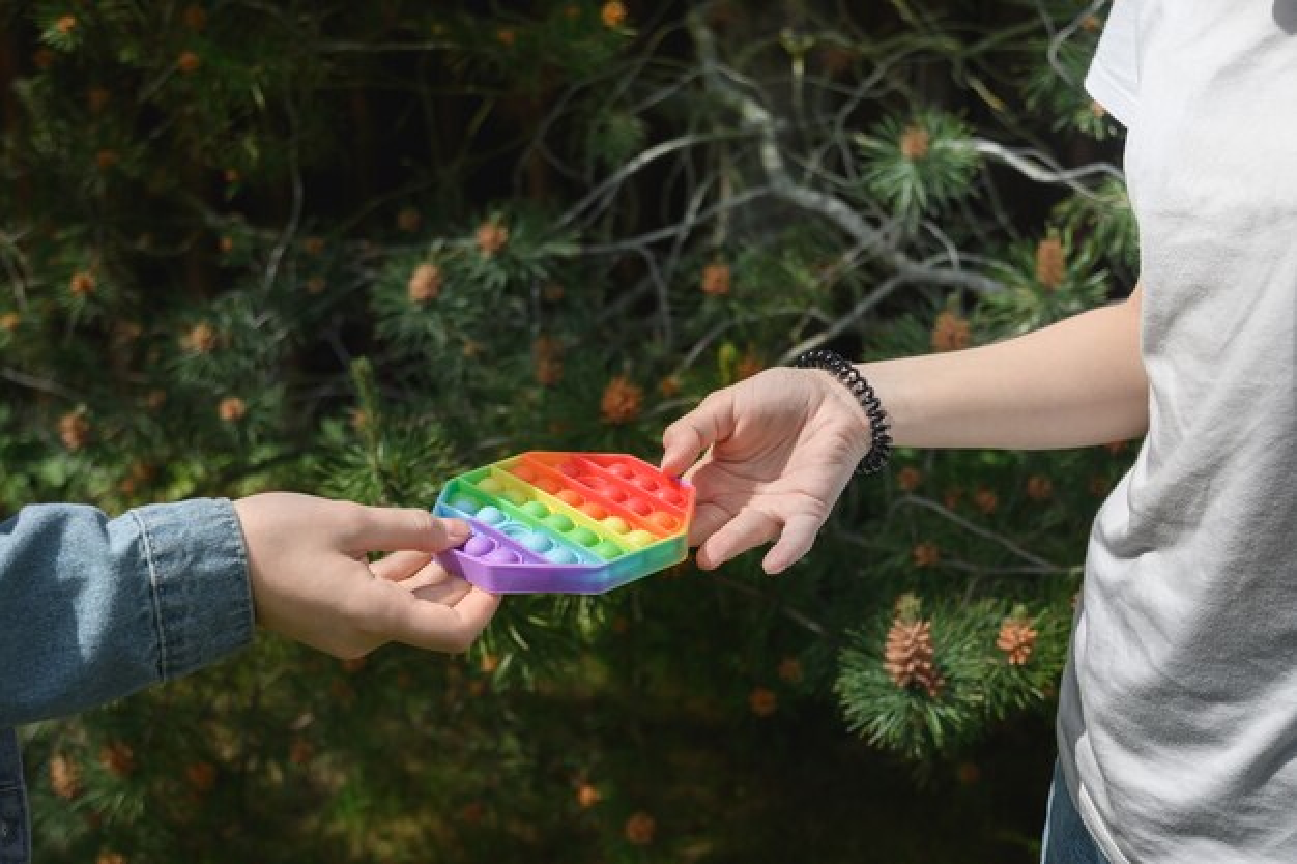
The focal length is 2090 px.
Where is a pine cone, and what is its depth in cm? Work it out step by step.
Location: (912, 657)
Endpoints: (898, 618), (933, 697)
Span in the image = √((933 − 898)² + (697 − 618)²) = 86 px
Physical span ≈ 5.3 cm
Depth = focal length × physical span / span in the image = 2090 × 5.3 / 86 = 128.8 cm
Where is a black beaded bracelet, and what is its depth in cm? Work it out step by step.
Location: (862, 398)
Endpoints: (823, 349), (887, 458)
Span in the image = √((887 − 823)² + (458 − 349)²) = 126 px
Physical span ≈ 6.5 cm
Depth = focal length × physical span / span in the image = 2090 × 6.5 / 126 = 107.8 cm
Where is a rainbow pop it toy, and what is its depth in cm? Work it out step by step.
Location: (566, 523)
Endpoints: (434, 512), (693, 514)
Span in the image = √((693 − 434)² + (514 − 512)²) = 259 px
Physical span ≈ 13.2 cm
Depth = focal length × physical span / span in the image = 2090 × 13.2 / 259 = 106.5 cm
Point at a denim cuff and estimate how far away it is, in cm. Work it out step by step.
Location: (195, 583)
Endpoints: (187, 502), (204, 666)
Span in the image = √((204 − 187)² + (666 − 502)²) = 165 px
Physical span ≈ 7.3 cm
Depth = focal length × physical span / span in the image = 2090 × 7.3 / 165 = 92.5 cm
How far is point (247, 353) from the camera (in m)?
1.54
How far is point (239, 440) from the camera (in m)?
1.51
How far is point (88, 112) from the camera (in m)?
1.55
